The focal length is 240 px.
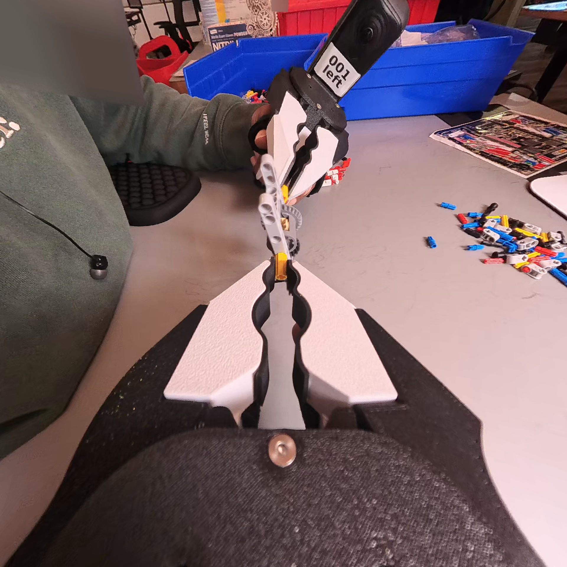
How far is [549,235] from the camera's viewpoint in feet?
0.786

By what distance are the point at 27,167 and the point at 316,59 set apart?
10.51 inches

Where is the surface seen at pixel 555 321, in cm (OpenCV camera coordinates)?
(21.7, 3.0, 19.0)

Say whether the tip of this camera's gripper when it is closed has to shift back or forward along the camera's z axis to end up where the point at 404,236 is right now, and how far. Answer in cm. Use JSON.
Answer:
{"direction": "forward", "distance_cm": 10.9}

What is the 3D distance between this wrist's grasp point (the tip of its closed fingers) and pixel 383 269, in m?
0.129

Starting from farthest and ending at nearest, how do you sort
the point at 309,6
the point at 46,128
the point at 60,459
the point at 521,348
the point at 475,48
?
the point at 309,6 → the point at 475,48 → the point at 46,128 → the point at 521,348 → the point at 60,459

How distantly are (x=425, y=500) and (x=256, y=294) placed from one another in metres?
0.077

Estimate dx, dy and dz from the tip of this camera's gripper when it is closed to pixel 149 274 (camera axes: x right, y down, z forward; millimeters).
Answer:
(-144, 5, 102)

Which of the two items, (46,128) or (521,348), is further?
(46,128)

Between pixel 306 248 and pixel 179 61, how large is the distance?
87.5 cm

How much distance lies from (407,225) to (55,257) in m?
0.334

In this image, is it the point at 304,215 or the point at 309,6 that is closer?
the point at 304,215

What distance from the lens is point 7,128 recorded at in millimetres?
173

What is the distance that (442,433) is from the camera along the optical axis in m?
0.056

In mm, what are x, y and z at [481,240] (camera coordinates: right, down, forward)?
(207, -45, 249)

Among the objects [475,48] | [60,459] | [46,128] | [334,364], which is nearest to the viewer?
[334,364]

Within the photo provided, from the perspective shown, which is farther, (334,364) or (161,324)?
(161,324)

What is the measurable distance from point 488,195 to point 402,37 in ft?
1.510

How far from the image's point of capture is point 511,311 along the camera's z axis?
0.198m

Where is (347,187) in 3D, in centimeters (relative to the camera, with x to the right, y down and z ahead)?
(8.8, -13.2, 32.9)

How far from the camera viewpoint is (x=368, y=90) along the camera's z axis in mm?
426

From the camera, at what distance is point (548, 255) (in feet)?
0.734

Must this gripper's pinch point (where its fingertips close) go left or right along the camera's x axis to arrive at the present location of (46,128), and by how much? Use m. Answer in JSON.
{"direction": "left", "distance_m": 0.206}

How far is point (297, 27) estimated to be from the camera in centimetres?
59.9

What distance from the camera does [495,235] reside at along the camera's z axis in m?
0.242

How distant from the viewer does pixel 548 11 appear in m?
1.262

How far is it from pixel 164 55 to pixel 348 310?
4.635 ft
